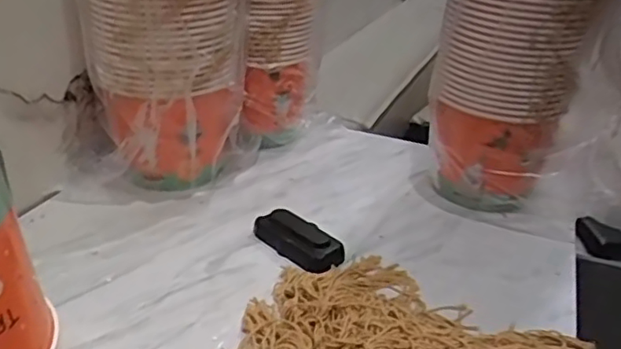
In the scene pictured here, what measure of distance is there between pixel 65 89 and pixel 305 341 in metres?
0.432

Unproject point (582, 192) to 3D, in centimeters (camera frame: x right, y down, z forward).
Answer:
(30.9, 2.0, 68.2)

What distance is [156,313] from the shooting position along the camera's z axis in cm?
55.8

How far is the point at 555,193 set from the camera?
0.694 metres

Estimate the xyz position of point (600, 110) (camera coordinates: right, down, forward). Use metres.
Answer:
(0.332, -0.073, 0.689)

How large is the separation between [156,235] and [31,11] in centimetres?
27.2

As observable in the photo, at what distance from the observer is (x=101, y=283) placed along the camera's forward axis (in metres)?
0.586

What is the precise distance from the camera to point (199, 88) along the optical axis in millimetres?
687

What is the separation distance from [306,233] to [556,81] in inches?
12.65

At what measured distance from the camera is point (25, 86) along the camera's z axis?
66.0 centimetres

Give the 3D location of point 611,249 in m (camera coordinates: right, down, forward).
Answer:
(0.413, 0.103, 0.824)

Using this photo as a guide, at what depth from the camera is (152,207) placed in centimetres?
71.5

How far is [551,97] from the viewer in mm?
666

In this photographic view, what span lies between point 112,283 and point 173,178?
0.625 feet

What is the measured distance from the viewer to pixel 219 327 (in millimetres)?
545

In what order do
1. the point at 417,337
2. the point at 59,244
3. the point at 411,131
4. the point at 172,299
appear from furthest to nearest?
the point at 411,131
the point at 59,244
the point at 172,299
the point at 417,337

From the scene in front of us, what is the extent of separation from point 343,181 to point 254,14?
0.806 feet

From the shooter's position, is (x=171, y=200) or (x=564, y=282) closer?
(x=564, y=282)

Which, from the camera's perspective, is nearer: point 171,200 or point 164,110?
point 164,110

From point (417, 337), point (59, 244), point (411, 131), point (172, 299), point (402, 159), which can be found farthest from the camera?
point (411, 131)

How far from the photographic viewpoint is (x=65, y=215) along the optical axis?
2.283 feet

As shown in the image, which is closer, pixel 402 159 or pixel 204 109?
pixel 204 109

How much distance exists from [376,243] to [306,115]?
0.260 m
